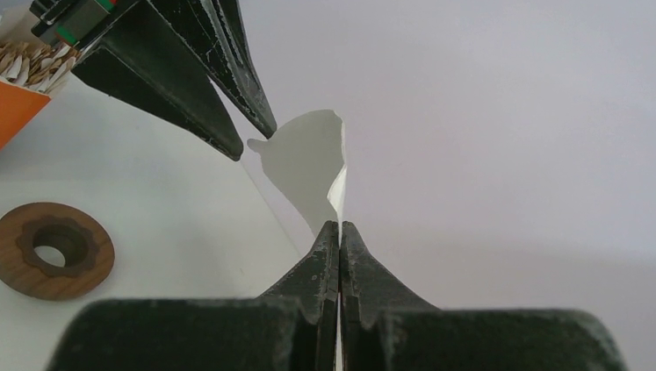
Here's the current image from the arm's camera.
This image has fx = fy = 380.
Comparing the spot at (285, 140) with the spot at (593, 189), the object at greater depth is the spot at (593, 189).
The camera's distance to the spot at (356, 215) comes out to 0.691 m.
Along the camera's viewing axis, the spot at (589, 179) is 0.546 m out.
Relative to the camera, the spot at (522, 26) sits at a depth of 0.572 m.
The spot at (26, 27) sits 0.371 m from the camera.
